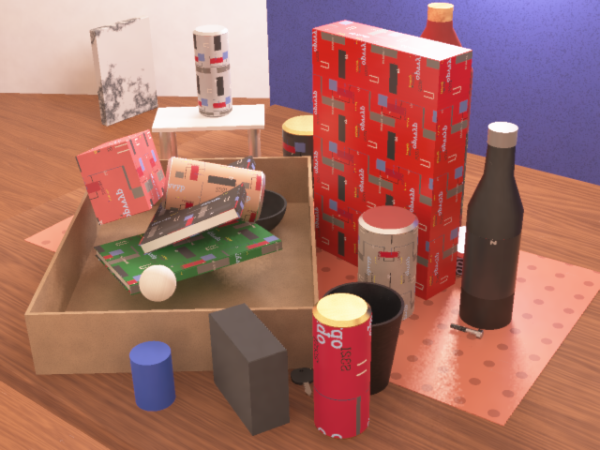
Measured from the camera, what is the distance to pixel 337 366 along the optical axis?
0.766m

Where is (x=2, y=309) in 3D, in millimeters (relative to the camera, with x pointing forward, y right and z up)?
(1022, -355, -101)

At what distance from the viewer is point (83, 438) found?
6.472 ft

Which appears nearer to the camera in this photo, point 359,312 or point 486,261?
point 359,312

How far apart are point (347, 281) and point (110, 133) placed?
2814 mm

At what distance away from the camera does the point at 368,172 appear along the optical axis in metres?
1.019

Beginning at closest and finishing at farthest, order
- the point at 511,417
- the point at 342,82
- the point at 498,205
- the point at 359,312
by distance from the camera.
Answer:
1. the point at 359,312
2. the point at 511,417
3. the point at 498,205
4. the point at 342,82

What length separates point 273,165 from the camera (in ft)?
4.032

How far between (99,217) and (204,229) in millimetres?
126

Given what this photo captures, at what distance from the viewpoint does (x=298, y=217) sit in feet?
3.990

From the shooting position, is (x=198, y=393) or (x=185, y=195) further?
(x=185, y=195)

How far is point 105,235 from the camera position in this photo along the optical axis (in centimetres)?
117.7

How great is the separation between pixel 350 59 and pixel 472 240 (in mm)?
249

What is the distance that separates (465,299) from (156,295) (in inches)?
13.54

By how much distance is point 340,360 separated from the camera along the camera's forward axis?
0.763 m

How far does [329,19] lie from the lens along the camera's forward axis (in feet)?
4.916

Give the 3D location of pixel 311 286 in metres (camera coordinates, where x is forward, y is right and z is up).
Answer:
(1.049, 0.014, -0.075)

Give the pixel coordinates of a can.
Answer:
(341, 365)
